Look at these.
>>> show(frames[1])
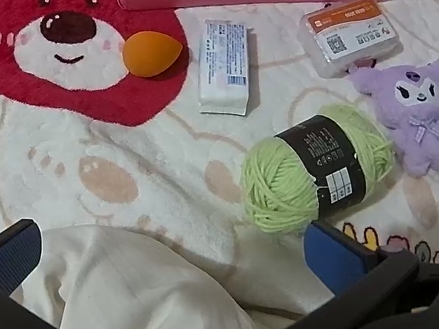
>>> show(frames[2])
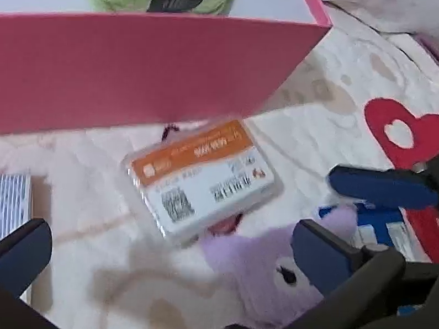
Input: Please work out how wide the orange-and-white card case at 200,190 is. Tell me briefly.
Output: The orange-and-white card case at 200,190: about 60 mm.
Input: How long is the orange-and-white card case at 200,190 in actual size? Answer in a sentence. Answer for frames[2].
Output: It's about 92 mm long.
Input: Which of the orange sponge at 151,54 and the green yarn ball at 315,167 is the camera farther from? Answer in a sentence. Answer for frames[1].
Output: The more distant is the orange sponge.
